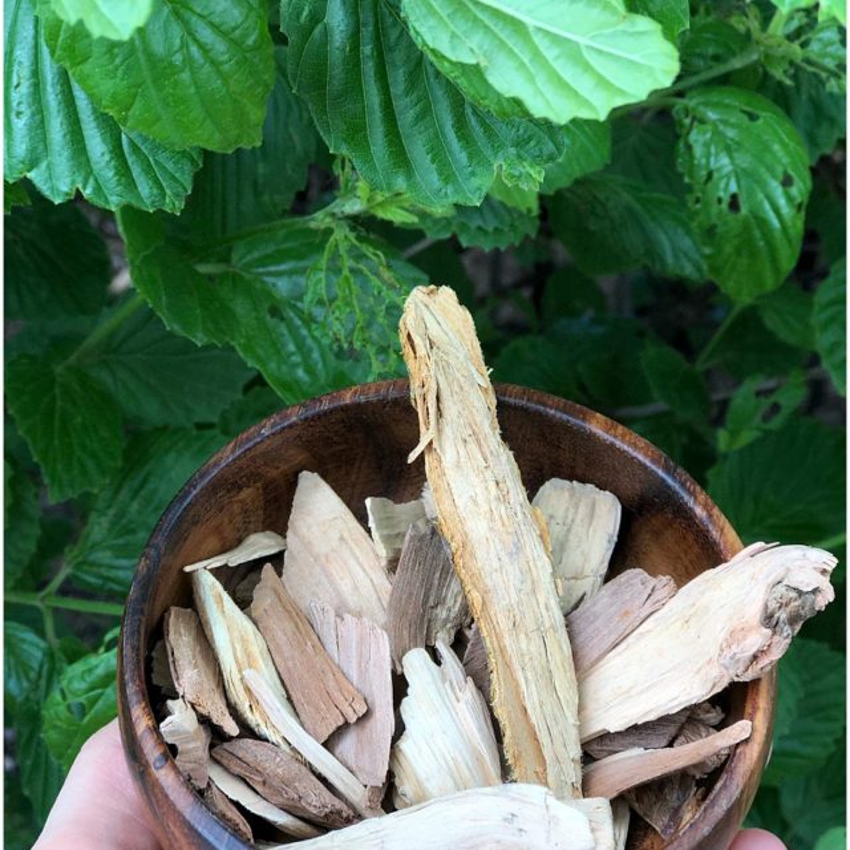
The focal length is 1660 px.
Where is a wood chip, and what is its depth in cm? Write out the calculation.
Position in the image: (492, 542)
Endpoints: (424, 287), (567, 797)
Size in pixels = sqrt((567 - 424)**2 + (797 - 287)**2) = 530 px
True size ~ 11.3 cm
Distance from the camera = focal length * true size / size in pixels = 1660 * 11.3 / 530 = 35.4 cm
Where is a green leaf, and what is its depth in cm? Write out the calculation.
Position in the image: (744, 186)
Endpoints: (725, 88), (763, 292)
Size in pixels = sqrt((763 - 725)**2 + (292 - 88)**2) = 208 px
True size ~ 5.4 cm
Distance from the camera = focal length * true size / size in pixels = 1660 * 5.4 / 208 = 43.1 cm
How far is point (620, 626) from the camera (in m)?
0.36
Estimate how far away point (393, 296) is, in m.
0.40
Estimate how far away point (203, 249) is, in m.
0.41
